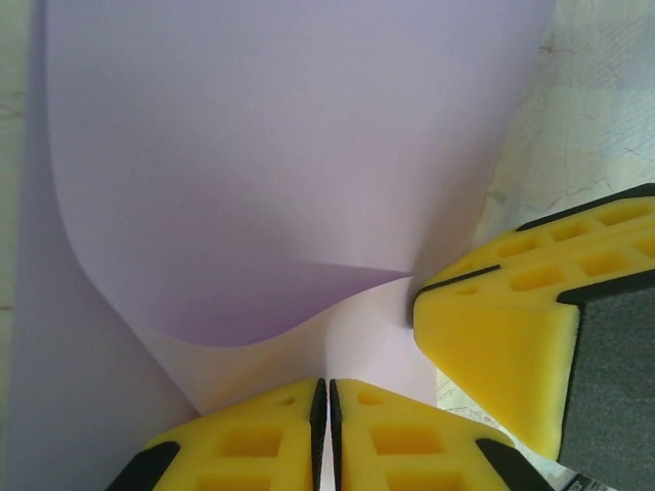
Pixel (556,81) appears at a camera distance of 11.5 centimeters.
Pixel (451,99) appears at a camera distance of 9.0 centimeters.
Pixel (536,86) appears at a camera distance of 11.0 centimeters.
Pixel (345,220) appears at a camera distance of 8.1 centimeters.
Pixel (192,320) appears at a camera distance of 6.7 centimeters.
Pixel (622,389) appears at a camera distance of 6.9 centimeters.
From where the picture was taken, pixel (450,45) is about 8.4 centimeters away.
